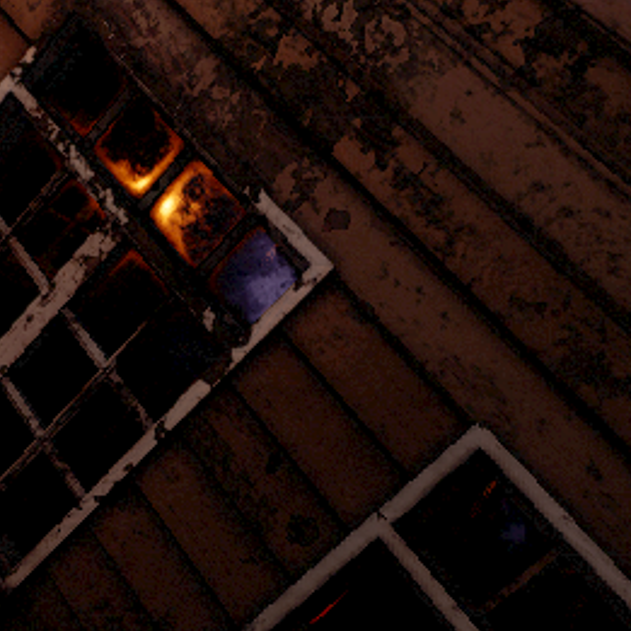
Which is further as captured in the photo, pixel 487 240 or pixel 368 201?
pixel 368 201

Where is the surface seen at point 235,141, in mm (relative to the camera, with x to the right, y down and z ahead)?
(-246, -496, 2459)

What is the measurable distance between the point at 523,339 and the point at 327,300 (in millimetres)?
545

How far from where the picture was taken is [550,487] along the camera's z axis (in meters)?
1.87

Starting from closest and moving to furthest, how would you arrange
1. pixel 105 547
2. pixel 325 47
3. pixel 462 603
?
1. pixel 462 603
2. pixel 105 547
3. pixel 325 47

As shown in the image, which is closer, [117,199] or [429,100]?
[429,100]

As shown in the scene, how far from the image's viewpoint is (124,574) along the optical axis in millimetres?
2206

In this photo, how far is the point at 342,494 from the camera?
2.05 m

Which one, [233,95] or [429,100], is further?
[233,95]

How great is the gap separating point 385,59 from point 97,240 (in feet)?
3.44

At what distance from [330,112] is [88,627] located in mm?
1685

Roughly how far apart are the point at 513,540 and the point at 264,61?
61.8 inches

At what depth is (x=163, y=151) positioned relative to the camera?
9.16 feet

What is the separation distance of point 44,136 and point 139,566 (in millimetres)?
1542

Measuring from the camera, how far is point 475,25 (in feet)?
7.52

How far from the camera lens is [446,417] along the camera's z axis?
2.02 meters

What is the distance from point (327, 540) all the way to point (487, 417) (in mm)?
531

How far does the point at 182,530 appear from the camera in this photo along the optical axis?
7.15 ft

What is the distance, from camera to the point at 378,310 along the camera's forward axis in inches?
84.6

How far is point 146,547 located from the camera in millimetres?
2216

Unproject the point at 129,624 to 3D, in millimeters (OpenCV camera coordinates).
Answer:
(-561, 934, 2171)

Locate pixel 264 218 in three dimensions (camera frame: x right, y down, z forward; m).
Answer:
(-0.15, -0.26, 2.36)

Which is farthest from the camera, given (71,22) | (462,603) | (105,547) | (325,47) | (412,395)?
(71,22)
